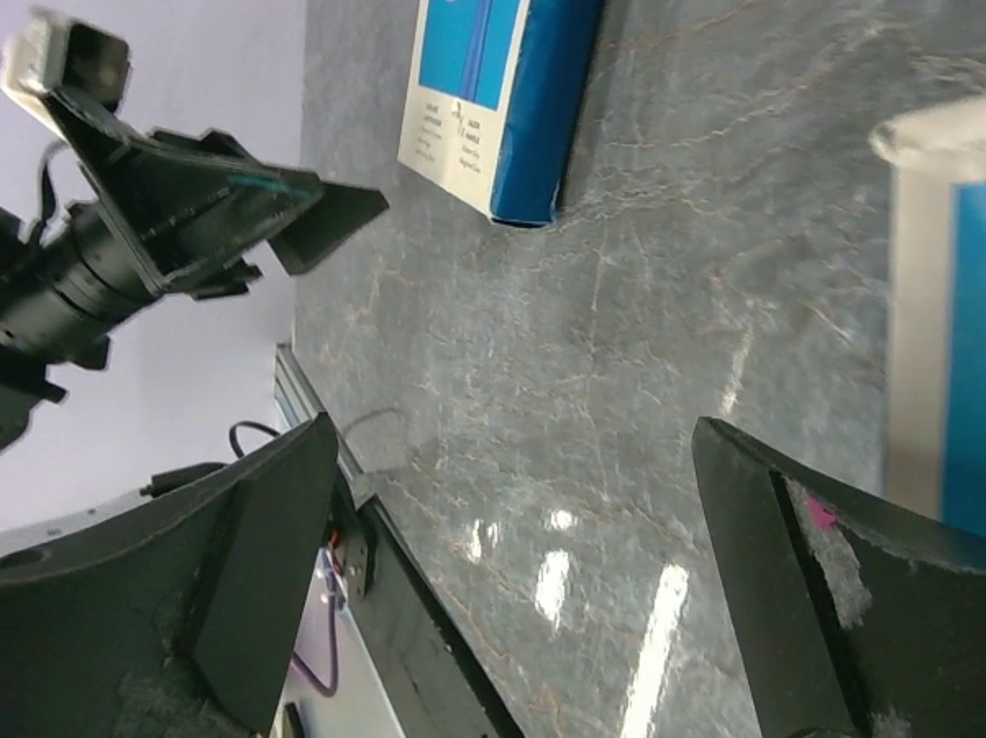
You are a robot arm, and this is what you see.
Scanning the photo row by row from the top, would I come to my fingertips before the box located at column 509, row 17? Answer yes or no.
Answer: No.
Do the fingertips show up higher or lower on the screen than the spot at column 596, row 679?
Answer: Higher.
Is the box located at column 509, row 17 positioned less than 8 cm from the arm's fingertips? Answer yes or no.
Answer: No.
